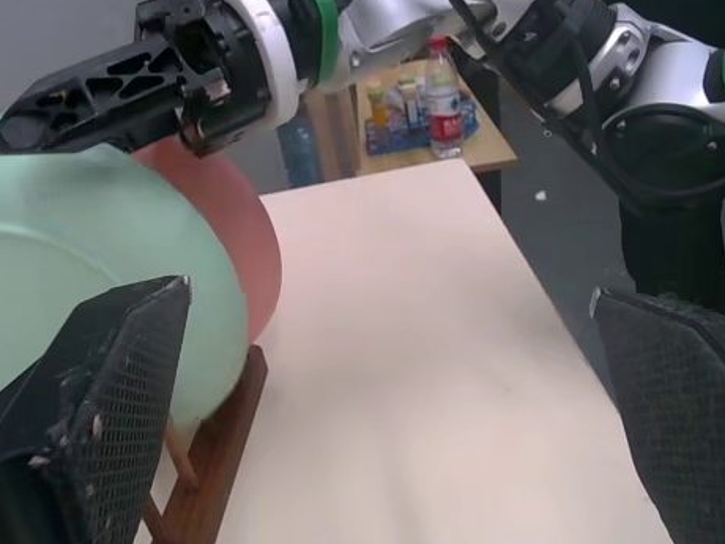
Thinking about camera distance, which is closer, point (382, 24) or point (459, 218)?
point (382, 24)

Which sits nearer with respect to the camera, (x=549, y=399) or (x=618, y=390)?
(x=618, y=390)

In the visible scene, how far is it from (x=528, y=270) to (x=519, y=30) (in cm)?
21.0

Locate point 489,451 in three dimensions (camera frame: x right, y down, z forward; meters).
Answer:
(0.066, 0.094, 0.327)

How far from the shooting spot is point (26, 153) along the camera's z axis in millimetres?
200

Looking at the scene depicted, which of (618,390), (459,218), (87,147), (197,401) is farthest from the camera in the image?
(459,218)

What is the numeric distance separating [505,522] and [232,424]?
6.04 inches

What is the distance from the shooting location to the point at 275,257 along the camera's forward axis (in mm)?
334

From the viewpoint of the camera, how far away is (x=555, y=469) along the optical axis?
1.022 feet

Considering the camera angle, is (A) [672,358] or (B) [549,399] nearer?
(A) [672,358]

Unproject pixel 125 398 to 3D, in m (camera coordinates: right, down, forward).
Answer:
(-0.028, 0.015, 0.073)

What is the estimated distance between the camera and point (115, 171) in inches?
9.18

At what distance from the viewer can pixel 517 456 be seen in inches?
12.66

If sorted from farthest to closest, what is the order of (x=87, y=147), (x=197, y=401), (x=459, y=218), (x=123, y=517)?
(x=459, y=218)
(x=197, y=401)
(x=87, y=147)
(x=123, y=517)

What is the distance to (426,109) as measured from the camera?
1104mm

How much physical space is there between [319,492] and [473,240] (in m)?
0.260

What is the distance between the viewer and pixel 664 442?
83mm

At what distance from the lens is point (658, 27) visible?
316 mm

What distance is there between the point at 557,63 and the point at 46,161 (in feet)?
0.754

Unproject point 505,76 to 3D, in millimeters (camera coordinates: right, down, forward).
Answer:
(71, -99, 313)

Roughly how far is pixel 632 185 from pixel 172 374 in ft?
0.942

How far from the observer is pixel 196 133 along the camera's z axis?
23.6 cm

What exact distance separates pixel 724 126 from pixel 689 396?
0.265m
